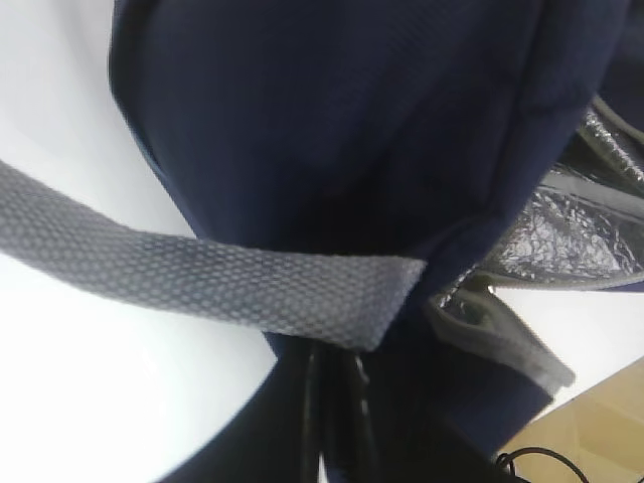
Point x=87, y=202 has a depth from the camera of 21.6 centimetres.
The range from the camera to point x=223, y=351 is 24.3 centimetres.
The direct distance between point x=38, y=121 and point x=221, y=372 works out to 13.9 centimetres.
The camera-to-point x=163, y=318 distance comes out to 23.1 centimetres.
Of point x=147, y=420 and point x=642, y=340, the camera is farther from point x=642, y=340.
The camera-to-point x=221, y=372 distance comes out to 24.3 centimetres.
